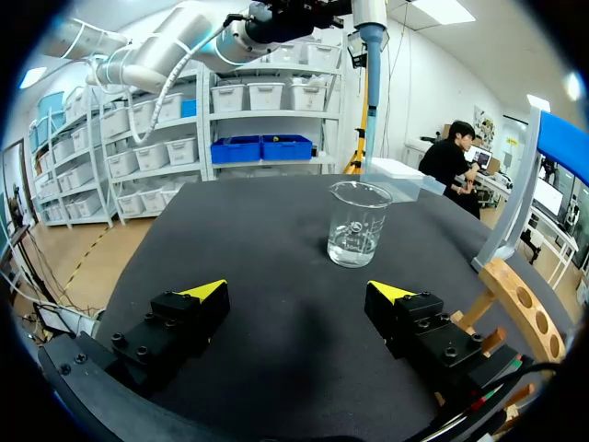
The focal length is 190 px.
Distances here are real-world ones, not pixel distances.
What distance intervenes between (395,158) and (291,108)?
1.619 metres

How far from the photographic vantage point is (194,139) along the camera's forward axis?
1421 mm

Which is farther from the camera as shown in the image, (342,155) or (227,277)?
(342,155)

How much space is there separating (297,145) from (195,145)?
904 mm

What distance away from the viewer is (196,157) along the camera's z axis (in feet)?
5.082

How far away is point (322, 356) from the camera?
12.0 cm

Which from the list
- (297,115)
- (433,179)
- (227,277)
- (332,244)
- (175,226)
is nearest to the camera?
(227,277)

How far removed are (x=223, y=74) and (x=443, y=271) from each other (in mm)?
1962

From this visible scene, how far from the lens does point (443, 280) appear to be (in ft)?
0.595

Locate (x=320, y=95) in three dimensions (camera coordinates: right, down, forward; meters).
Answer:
(0.186, -0.996, 1.392)

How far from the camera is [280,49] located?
1.172 m

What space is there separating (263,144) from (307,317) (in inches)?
58.58

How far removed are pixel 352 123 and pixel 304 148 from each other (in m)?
0.935

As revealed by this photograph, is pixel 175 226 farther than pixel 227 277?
Yes

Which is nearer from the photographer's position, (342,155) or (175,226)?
(175,226)

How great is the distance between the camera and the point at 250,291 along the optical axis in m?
0.177

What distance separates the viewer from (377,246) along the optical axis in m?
0.246

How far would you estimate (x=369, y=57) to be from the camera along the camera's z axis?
11.6 centimetres

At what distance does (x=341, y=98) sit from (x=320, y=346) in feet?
5.888

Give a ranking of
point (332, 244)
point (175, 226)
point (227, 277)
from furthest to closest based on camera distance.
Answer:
point (175, 226) > point (332, 244) > point (227, 277)

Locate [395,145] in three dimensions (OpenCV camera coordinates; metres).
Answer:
(1.300, -0.928, 2.262)

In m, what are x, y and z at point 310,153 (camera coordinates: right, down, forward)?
(0.104, -0.521, 1.581)

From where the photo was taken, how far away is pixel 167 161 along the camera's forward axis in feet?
4.911
